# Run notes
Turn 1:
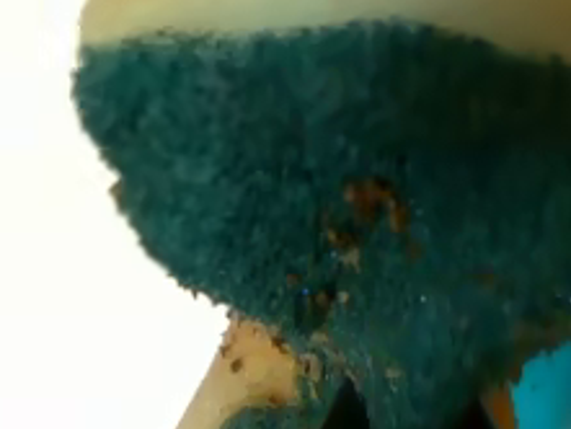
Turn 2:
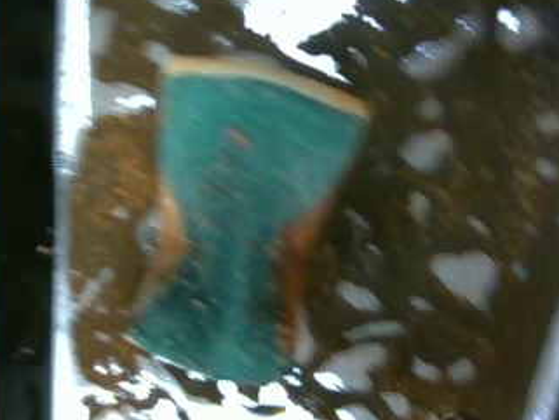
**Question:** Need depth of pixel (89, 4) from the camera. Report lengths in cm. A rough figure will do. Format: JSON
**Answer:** {"answer_cm": 17}

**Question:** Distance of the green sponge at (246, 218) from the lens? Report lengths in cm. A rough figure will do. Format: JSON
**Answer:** {"answer_cm": 16}

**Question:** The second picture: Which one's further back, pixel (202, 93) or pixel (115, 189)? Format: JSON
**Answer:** {"answer": "pixel (115, 189)"}

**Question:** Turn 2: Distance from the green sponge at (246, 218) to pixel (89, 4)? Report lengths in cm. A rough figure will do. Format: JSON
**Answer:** {"answer_cm": 8}

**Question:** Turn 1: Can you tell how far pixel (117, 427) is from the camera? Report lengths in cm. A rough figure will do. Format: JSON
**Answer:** {"answer_cm": 30}

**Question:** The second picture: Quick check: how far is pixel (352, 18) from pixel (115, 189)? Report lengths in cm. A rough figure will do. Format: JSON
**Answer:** {"answer_cm": 9}

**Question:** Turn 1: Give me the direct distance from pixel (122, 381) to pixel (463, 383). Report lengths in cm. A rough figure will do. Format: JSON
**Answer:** {"answer_cm": 22}

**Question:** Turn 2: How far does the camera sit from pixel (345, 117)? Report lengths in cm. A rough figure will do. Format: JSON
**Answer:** {"answer_cm": 15}

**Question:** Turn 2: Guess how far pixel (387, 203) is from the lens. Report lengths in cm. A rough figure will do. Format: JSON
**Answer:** {"answer_cm": 18}

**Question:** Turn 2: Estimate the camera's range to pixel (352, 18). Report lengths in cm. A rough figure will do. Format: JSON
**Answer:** {"answer_cm": 17}

